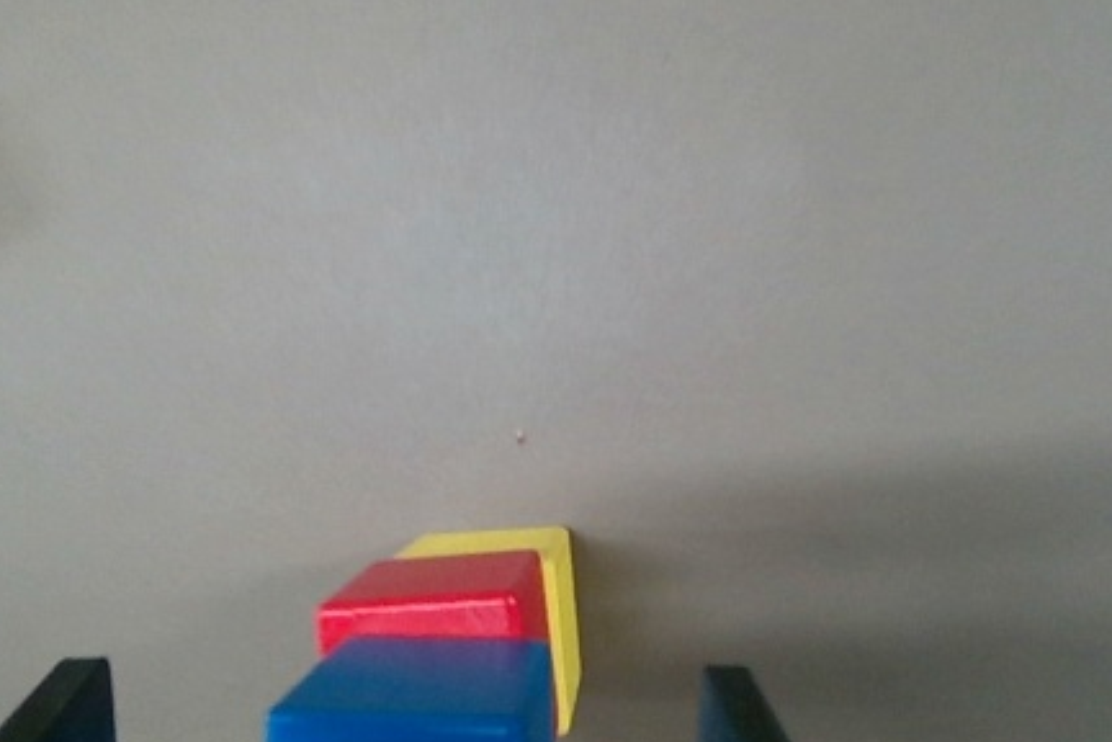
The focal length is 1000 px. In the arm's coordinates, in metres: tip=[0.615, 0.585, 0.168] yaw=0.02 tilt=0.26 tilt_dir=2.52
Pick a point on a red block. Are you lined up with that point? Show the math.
Red block: pixel (485, 593)
Going straight down, the gripper lands at: (501, 591)
Offset right in the image ≈ -0.003 m
Offset up in the image ≈ 0.000 m
Image right, in the arm's axes = (cos(yaw), sin(yaw)) = (cos(0.02), sin(0.02)) = (1.000, 0.020)
Image up, in the arm's axes = (-sin(yaw), cos(yaw)) = (-0.020, 1.000)
Move = offset right × image right + offset up × image up = -0.003 × (1.000, 0.020) + 0.000 × (-0.020, 1.000) = (-0.003, 0.000) m
New position = tip + move = (0.615, 0.585) + (-0.003, 0.000) = (0.612, 0.585) m
Distance to move = √((-0.003)² + 0.000²) = 0.003 m
Lined up (within 0.02 m)? 0.003 < 0.02, so yes
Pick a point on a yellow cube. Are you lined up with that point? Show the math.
Yellow cube: pixel (554, 562)
Going straight down, the gripper lands at: (501, 591)
Offset right in the image ≈ 0.006 m
Offset up in the image ≈ -0.003 m
Image right, in the arm's axes = (cos(yaw), sin(yaw)) = (cos(0.02), sin(0.02)) = (1.000, 0.020)
Image up, in the arm's axes = (-sin(yaw), cos(yaw)) = (-0.020, 1.000)
Move = offset right × image right + offset up × image up = 0.006 × (1.000, 0.020) + (-0.003) × (-0.020, 1.000) = (0.006, -0.003) m
New position = tip + move = (0.615, 0.585) + (0.006, -0.003) = (0.621, 0.582) m
Distance to move = √(0.006² + (-0.003)²) = 0.007 m
Lined up (within 0.02 m)? 0.007 < 0.02, so yes
